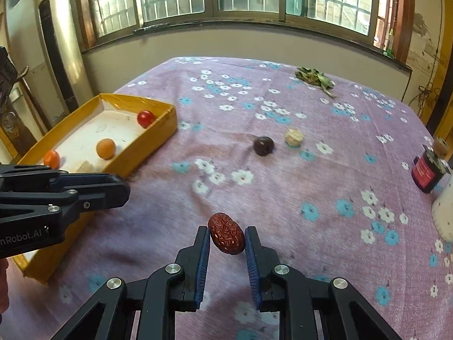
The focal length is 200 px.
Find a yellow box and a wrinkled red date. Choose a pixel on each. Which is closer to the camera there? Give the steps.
Yellow box: at (158, 132), depth ≈ 25.8 cm
Wrinkled red date: at (227, 235), depth ≈ 11.6 cm
Depths: 11.6 < 25.8
Answer: wrinkled red date
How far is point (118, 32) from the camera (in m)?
1.165
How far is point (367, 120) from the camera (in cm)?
32.2
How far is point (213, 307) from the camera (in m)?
0.138
